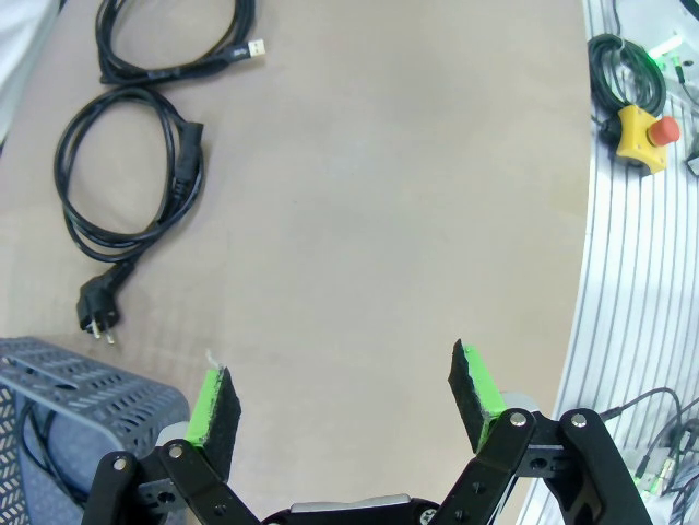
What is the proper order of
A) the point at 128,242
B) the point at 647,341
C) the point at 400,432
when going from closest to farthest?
1. the point at 128,242
2. the point at 400,432
3. the point at 647,341

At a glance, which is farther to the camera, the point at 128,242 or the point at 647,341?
the point at 647,341

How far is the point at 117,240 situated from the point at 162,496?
9.83 inches

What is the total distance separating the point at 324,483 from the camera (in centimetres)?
29.7

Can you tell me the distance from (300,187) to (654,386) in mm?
581

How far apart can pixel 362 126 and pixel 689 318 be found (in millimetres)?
593

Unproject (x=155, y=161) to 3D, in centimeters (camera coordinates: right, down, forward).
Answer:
(-16.6, -9.1, 30.1)

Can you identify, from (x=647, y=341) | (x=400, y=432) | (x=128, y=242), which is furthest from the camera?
(x=647, y=341)

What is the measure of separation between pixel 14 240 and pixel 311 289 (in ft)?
1.011

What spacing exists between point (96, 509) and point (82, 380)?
0.218 metres

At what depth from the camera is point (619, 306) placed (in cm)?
46.4

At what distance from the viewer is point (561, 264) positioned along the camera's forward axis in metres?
0.312

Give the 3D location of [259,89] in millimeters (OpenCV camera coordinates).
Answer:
(-78, -152, 307)

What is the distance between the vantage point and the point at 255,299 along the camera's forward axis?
30.1cm

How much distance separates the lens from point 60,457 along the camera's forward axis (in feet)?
0.933

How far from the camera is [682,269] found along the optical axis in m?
0.470

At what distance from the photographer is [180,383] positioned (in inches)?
11.64

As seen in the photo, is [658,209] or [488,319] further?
[658,209]

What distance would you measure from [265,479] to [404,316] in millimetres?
180

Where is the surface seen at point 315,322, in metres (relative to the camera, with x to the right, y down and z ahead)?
(-0.028, 0.041, 0.302)

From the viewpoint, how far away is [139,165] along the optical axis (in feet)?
0.985

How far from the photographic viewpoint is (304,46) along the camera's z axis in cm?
31.0
